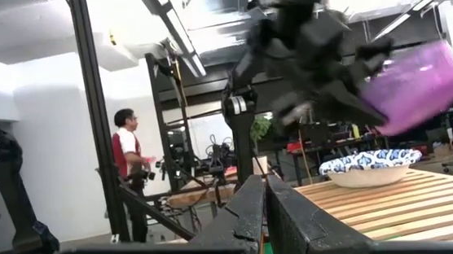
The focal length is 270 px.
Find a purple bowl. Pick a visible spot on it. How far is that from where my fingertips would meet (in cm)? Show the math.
Where the fingertips would meet: at (270, 191), depth: about 10.9 cm
Purple bowl: at (417, 88), depth: about 26.5 cm
Forward = object depth - fingertip depth = 26.5 - 10.9 = 15.6 cm
Right of the fingertips: about 16.3 cm
Down from the fingertips: about -7.7 cm
Total distance = sqrt(forward^2 + right^2 + down^2) = sqrt(15.6^2 + 16.3^2 + (-7.7)^2) = 23.8 cm
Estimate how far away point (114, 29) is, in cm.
322.5
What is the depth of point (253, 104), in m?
0.665
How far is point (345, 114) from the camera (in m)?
0.316
